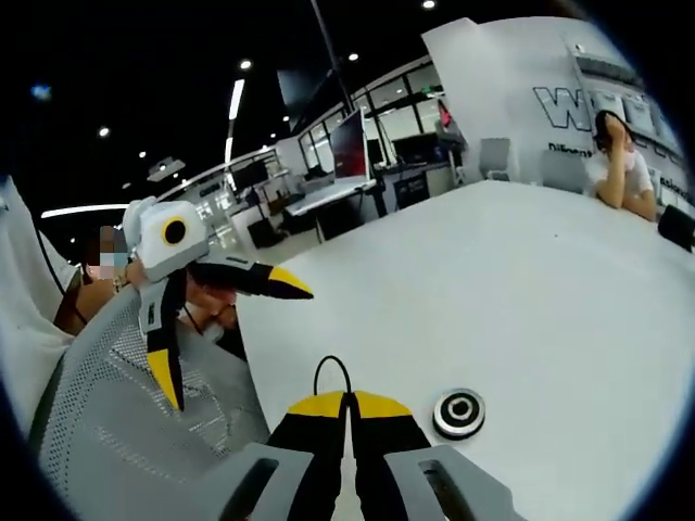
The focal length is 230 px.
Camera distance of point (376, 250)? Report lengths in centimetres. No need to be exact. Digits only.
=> 49
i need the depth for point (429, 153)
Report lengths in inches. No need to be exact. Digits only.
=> 92
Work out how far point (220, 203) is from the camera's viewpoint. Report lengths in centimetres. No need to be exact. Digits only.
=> 446
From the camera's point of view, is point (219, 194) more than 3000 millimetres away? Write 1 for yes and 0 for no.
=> 1
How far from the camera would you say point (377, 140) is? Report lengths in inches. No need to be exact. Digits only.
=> 105
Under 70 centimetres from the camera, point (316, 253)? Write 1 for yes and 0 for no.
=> 1
